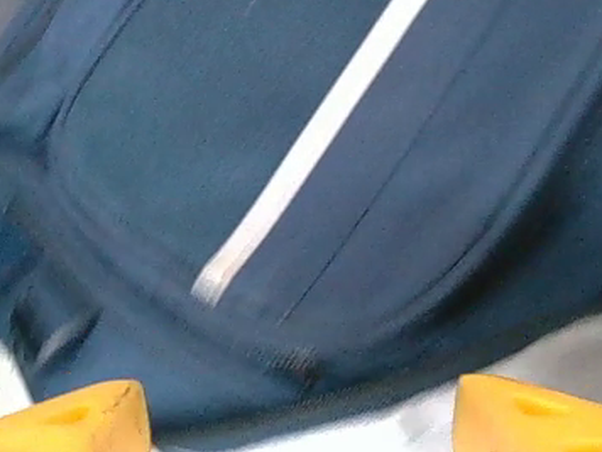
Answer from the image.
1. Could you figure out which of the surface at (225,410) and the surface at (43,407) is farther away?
the surface at (225,410)
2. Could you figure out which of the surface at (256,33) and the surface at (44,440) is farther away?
the surface at (256,33)
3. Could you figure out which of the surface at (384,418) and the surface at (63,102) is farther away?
the surface at (63,102)
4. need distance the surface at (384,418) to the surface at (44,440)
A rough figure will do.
104 mm
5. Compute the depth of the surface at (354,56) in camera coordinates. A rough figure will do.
193 mm
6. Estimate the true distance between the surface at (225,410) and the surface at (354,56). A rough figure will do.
110 mm
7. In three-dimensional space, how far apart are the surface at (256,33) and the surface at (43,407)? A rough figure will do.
157 mm
